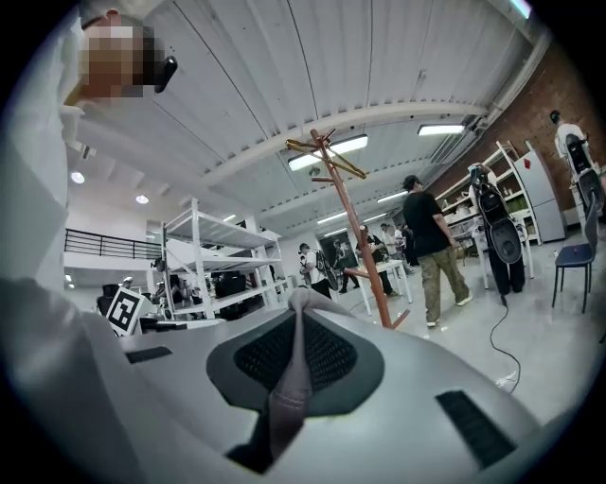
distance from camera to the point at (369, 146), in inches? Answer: 96.4
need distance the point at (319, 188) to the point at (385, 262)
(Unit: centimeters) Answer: 241.3
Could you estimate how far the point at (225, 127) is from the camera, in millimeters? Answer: 1381
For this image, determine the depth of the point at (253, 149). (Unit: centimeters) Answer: 182.1
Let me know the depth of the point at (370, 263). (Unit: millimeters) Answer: 472
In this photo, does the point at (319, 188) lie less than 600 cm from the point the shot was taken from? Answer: yep
